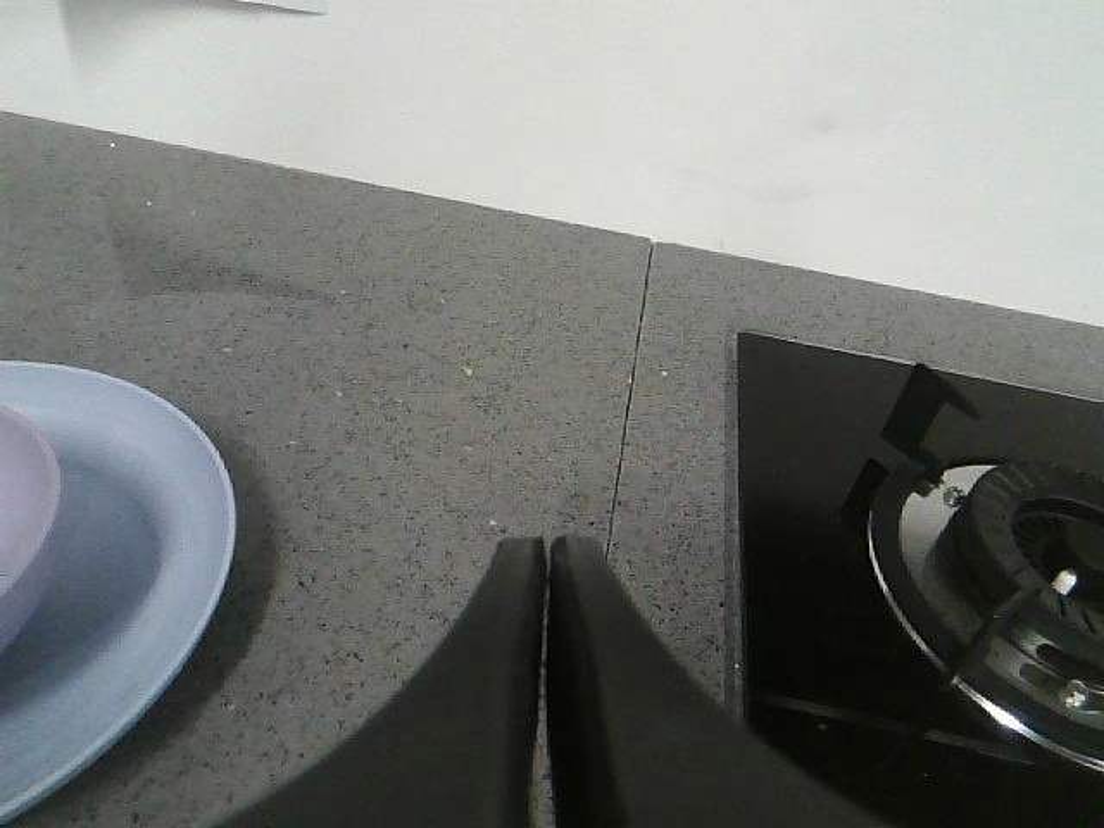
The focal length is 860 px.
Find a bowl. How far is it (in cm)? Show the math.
Location: (28, 464)
Opposite edges: (30, 421), (30, 616)
Span in pixels = 616 - 421 = 195 px
Real span ≈ 7.0 cm
Depth = focal length * real span / span in pixels = 860 * 7.0 / 195 = 30.9 cm
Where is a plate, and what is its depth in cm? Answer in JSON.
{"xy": [144, 530], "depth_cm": 34.5}
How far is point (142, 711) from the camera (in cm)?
26.8
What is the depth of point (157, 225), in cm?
54.1
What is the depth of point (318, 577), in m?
0.35
